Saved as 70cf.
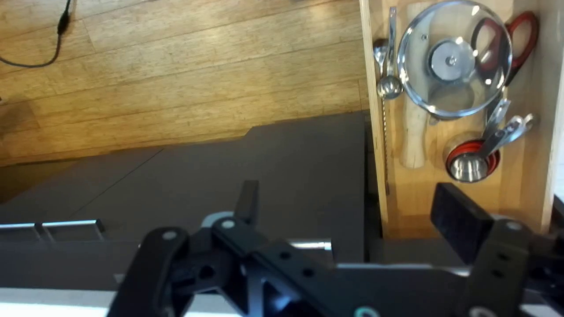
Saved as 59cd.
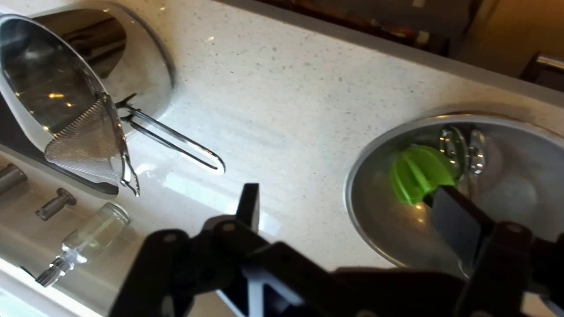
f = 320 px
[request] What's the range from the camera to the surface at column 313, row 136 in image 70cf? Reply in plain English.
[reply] 97.2 cm, roughly.
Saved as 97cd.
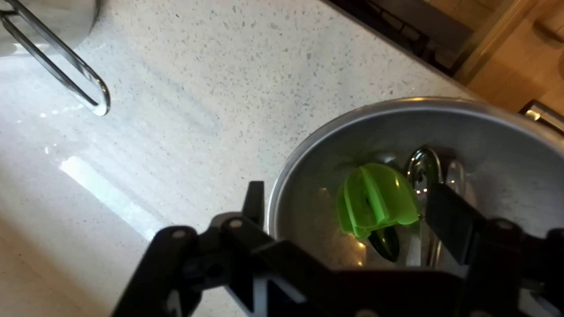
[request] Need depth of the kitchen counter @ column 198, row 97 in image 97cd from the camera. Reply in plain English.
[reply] The kitchen counter @ column 198, row 97 in image 97cd sits about 30.7 cm away.
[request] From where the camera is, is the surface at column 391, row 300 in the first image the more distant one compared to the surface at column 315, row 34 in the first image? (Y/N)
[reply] N.
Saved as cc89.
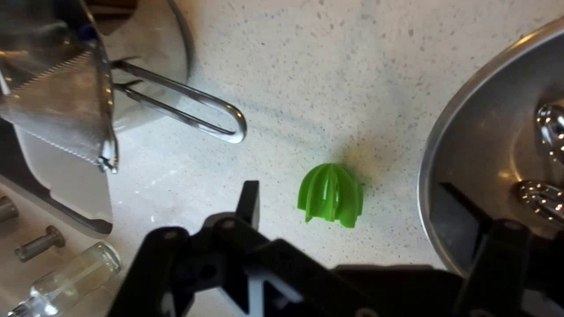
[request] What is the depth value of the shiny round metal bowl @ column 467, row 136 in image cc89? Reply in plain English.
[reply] Its depth is about 20.7 cm.
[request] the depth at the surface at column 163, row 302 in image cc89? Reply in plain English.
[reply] The surface at column 163, row 302 in image cc89 sits about 8.1 cm away.
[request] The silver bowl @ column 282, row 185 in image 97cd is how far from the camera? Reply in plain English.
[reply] About 21.6 cm from the camera.
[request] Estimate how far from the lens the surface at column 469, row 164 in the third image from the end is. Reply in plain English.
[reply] Somewhere near 30.1 cm.
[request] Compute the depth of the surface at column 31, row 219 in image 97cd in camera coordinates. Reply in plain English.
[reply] That's 52.3 cm.
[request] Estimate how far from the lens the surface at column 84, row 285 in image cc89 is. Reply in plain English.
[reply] 54.8 cm from the camera.
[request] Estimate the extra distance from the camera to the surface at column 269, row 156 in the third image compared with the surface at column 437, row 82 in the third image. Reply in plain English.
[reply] Something like 7.7 cm.
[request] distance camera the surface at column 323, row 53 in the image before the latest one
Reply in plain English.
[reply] 24.7 cm, roughly.
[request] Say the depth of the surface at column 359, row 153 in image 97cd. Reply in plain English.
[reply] Roughly 23.6 cm.
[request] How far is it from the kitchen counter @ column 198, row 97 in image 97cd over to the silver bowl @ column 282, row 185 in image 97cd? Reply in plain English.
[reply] I'd say 14.3 cm.
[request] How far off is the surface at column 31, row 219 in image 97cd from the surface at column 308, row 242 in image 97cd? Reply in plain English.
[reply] Around 50.5 cm.
